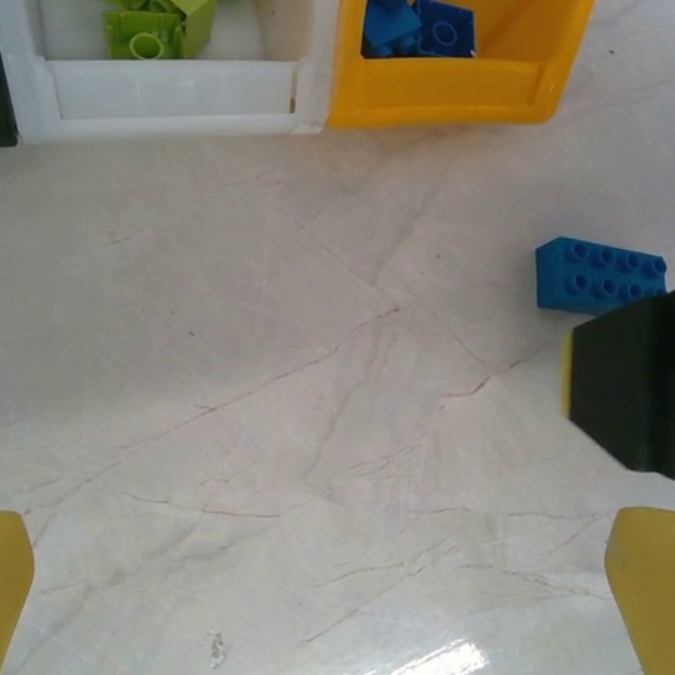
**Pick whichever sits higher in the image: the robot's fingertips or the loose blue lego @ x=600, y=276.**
the loose blue lego @ x=600, y=276

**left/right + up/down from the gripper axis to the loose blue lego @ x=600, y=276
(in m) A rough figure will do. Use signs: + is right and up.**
(0.14, -0.03)

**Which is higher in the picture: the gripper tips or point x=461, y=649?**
the gripper tips

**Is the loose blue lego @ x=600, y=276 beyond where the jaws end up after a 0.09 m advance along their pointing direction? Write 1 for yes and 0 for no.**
1

